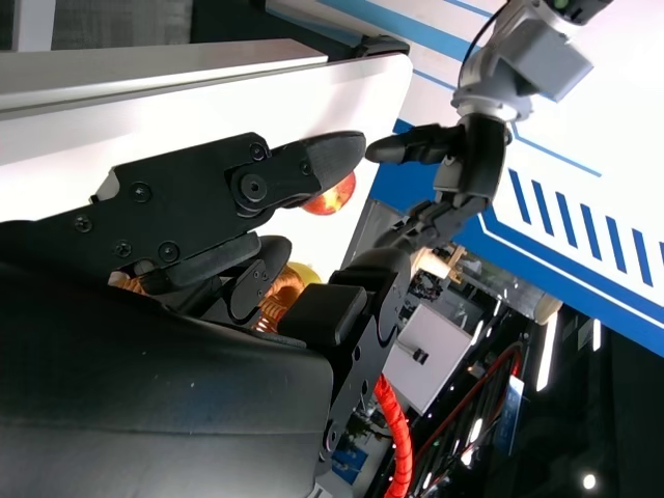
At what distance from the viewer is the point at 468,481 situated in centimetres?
407.5

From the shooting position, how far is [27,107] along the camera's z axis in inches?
6.94

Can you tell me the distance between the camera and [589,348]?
12.597 ft

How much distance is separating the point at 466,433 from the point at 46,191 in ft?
16.418

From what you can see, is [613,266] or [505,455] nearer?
[613,266]

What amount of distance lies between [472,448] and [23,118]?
4.710 metres

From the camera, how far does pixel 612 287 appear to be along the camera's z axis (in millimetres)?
1075

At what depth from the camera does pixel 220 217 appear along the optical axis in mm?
81

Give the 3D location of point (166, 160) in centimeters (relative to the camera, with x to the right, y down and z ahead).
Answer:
(-3.1, -1.7, 7.6)

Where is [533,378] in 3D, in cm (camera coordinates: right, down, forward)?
(204.8, 130.0, 418.3)

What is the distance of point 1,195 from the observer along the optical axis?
0.180 meters

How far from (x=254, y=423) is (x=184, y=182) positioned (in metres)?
0.046

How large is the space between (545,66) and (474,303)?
5.237 m

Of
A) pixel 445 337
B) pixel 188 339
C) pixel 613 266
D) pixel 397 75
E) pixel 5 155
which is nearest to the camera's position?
pixel 188 339

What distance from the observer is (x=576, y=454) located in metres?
3.150

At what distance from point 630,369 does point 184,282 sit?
4101 mm

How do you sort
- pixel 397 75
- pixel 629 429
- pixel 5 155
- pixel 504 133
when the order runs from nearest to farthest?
pixel 5 155 < pixel 504 133 < pixel 397 75 < pixel 629 429

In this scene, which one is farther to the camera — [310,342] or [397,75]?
[397,75]

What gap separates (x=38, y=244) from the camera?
63 mm

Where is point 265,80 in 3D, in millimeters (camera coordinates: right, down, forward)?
(-52, -127, 302)

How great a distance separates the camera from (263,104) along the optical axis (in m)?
0.316

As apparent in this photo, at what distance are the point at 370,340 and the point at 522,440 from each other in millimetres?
4395

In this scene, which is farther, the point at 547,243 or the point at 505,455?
the point at 505,455
